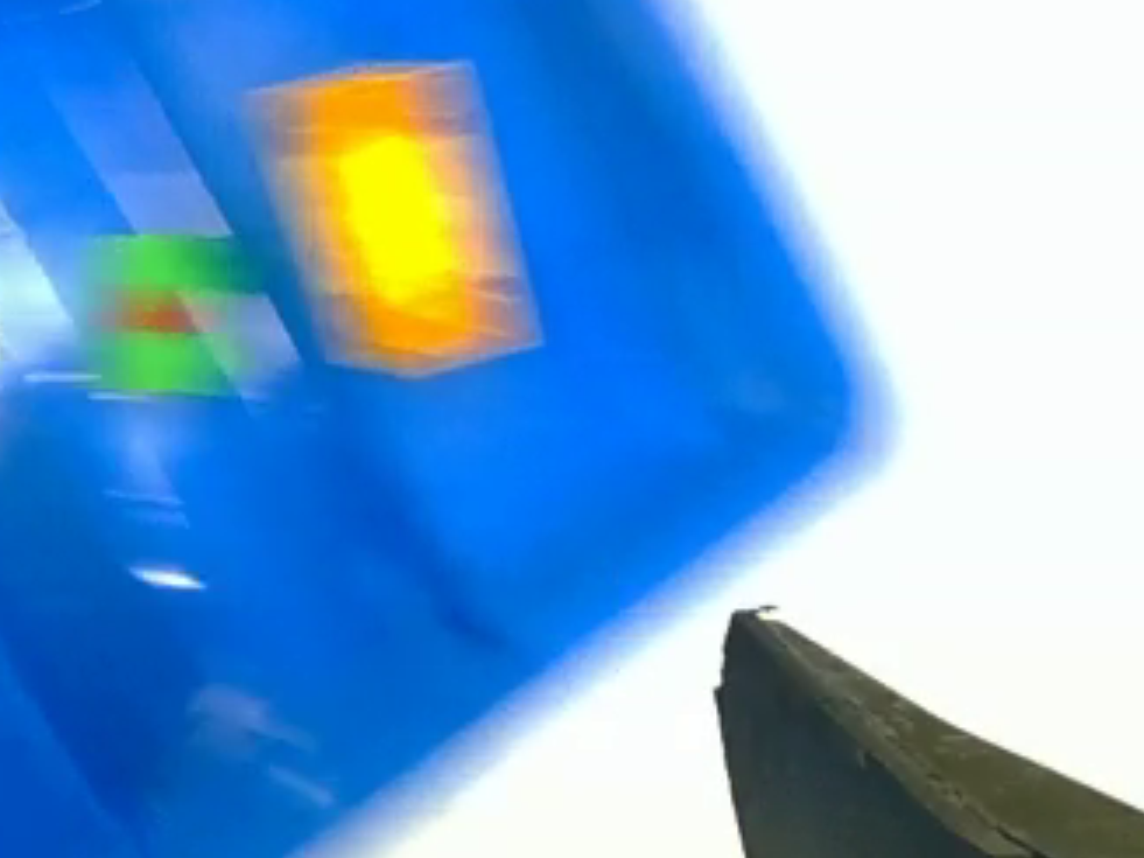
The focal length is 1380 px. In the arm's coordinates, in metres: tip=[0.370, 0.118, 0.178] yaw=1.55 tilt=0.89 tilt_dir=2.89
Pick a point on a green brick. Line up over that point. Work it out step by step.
Green brick: pixel (159, 309)
Spot straight below the gripper: (164, 541)
Error right in the picture: about -0.004 m
Error up in the picture: about 0.050 m
Picture right, in the arm's axes = (cos(yaw), sin(yaw)) = (cos(1.55), sin(1.55)) = (0.021, 1.000)
Picture up, in the arm's axes = (-sin(yaw), cos(yaw)) = (-1.000, 0.021)
Move = error right * picture right + error up * picture up = -0.004 * (0.021, 1.000) + 0.050 * (-1.000, 0.021) = (-0.050, -0.003) m
Goal = tip + move = (0.370, 0.118) + (-0.050, -0.003) = (0.320, 0.115) m
Distance to move = sqrt((-0.050)^2 + (-0.003)^2) = 0.050 m
Lined up before the move (within 0.02 m)? 0.050 >= 0.02, so no
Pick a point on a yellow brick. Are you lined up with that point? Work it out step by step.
Yellow brick: pixel (397, 215)
Spot straight below the gripper: (164, 541)
Error right in the picture: about 0.049 m
Error up in the picture: about 0.073 m
Picture right, in the arm's axes = (cos(yaw), sin(yaw)) = (cos(1.55), sin(1.55)) = (0.021, 1.000)
Picture up, in the arm's axes = (-sin(yaw), cos(yaw)) = (-1.000, 0.021)
Move = error right * picture right + error up * picture up = 0.049 * (0.021, 1.000) + 0.073 * (-1.000, 0.021) = (-0.072, 0.051) m
Goal = tip + move = (0.370, 0.118) + (-0.072, 0.051) = (0.298, 0.169) m
Distance to move = sqrt((-0.072)^2 + 0.051^2) = 0.088 m
Lined up (within 0.02 m)? 0.088 >= 0.02, so no
